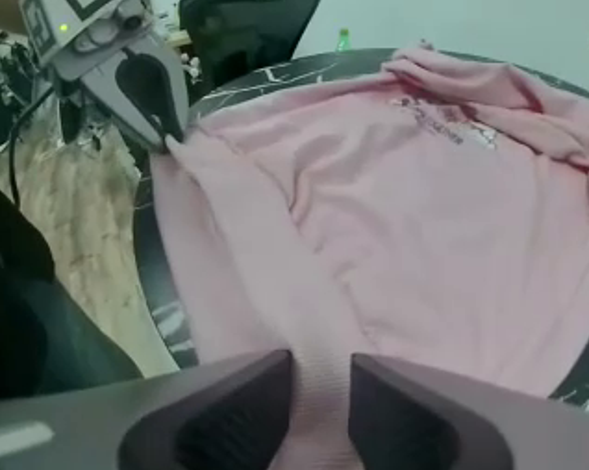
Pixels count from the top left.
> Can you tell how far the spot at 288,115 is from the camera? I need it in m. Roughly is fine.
~0.28 meters
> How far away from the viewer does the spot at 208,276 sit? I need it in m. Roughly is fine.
~0.16 meters
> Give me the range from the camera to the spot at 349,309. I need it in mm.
~131 millimeters
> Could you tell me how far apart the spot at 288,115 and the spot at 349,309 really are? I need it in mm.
~221 millimeters
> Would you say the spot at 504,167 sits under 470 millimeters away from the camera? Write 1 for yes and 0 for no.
1
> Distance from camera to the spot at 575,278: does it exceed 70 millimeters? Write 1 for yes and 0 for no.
1
